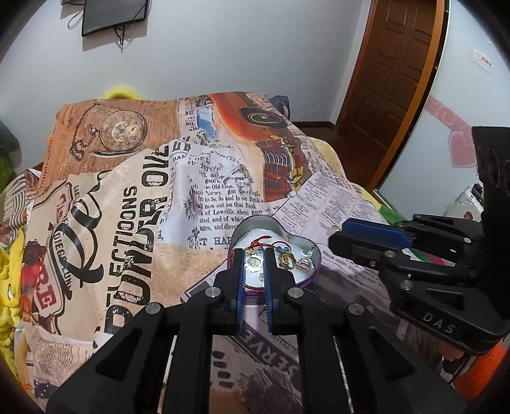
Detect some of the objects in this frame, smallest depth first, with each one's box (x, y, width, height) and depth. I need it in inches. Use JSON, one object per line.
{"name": "gold pendant", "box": [279, 251, 17, 19], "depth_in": 7.9}
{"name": "heart-shaped metal tin", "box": [227, 215, 94, 82], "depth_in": 9.1}

